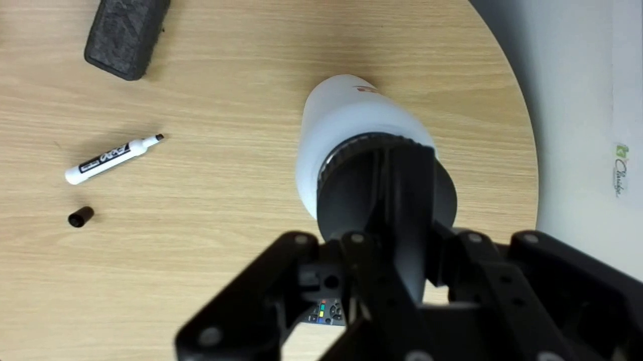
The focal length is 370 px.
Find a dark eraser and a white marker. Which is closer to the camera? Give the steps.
Dark eraser: at (125, 40), depth ≈ 35.5 cm
White marker: at (114, 157), depth ≈ 40.6 cm
Depths: 35.5 < 40.6
Closer: dark eraser
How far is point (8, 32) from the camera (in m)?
0.374
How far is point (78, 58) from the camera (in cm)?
38.5
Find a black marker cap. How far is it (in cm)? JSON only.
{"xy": [81, 217], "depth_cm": 42.3}
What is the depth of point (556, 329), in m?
0.078
